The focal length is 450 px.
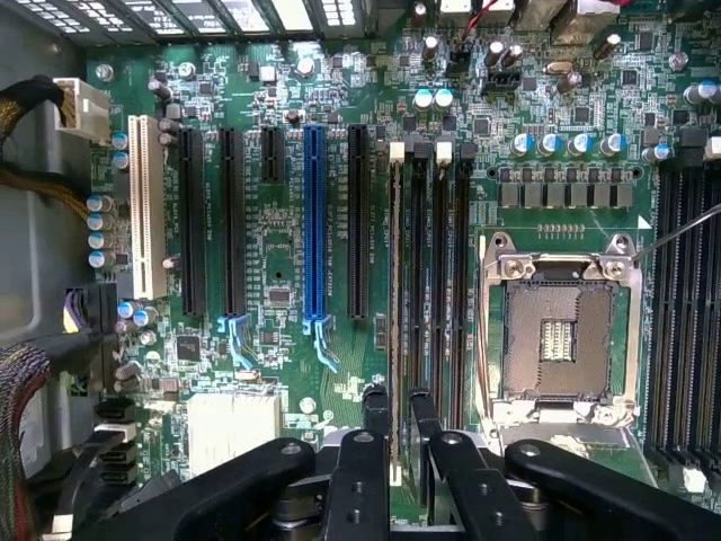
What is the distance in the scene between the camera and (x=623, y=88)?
0.202 metres

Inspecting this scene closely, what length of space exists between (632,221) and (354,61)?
151mm

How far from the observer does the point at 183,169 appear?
211mm

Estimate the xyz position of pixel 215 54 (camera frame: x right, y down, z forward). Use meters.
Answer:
(-0.070, -0.107, 0.213)

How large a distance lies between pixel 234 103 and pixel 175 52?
1.51 inches

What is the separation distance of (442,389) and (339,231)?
0.300ft

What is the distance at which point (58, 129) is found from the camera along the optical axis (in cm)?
19.7

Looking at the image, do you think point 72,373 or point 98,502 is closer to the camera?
point 72,373

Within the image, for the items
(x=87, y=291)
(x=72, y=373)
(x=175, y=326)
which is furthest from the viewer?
(x=175, y=326)

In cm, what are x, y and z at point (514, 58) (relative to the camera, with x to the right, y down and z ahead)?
(6.8, -9.6, 19.5)

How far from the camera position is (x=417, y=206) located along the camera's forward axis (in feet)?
0.686

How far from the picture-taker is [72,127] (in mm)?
195

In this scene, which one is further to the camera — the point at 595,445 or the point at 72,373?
the point at 595,445

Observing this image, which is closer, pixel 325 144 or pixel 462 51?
pixel 462 51

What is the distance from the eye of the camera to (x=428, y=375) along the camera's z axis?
0.215 m

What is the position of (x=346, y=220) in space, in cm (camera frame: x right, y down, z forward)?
(-0.6, -2.7, 21.5)

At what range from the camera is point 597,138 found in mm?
204

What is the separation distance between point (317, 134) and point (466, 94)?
0.073 m

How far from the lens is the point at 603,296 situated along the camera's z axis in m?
0.208

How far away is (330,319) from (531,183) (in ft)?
0.378

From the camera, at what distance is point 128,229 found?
0.221 meters

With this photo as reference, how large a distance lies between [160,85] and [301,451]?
0.609 ft

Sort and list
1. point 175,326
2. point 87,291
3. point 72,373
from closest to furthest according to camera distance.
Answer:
1. point 72,373
2. point 87,291
3. point 175,326
